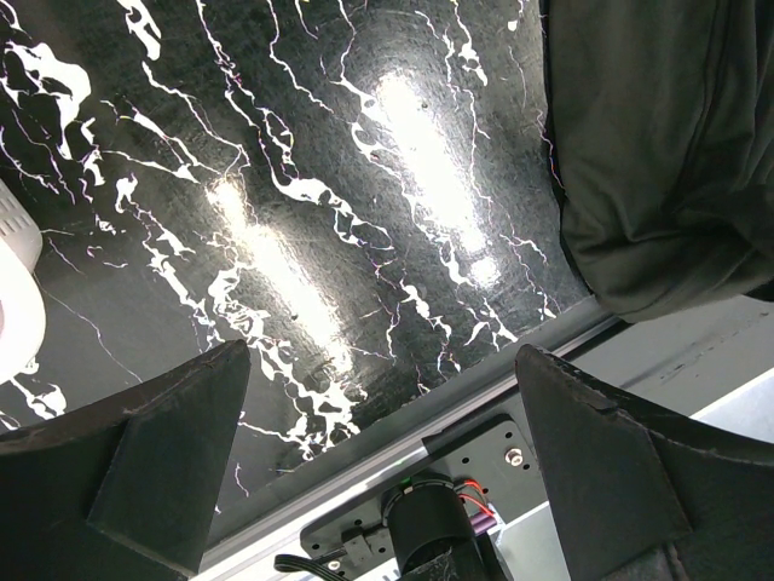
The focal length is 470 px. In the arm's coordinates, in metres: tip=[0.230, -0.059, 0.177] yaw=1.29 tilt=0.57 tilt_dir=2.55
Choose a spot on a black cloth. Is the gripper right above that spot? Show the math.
Black cloth: at (662, 85)
Where the gripper would land: (335, 242)
Offset right in the image ≈ 0.205 m
Offset up in the image ≈ 0.100 m
Image right, in the arm's axes = (cos(yaw), sin(yaw)) = (cos(1.29), sin(1.29)) = (0.277, 0.961)
Image up, in the arm's axes = (-sin(yaw), cos(yaw)) = (-0.961, 0.277)
Move = offset right × image right + offset up × image up = 0.205 × (0.277, 0.961) + 0.100 × (-0.961, 0.277) = (-0.039, 0.225) m
Target = tip + move = (0.230, -0.059) + (-0.039, 0.225) = (0.191, 0.166) m
Distance to move = √((-0.039)² + 0.225²) = 0.228 m
Lined up (within 0.02 m)? 0.228 ≥ 0.02, so no
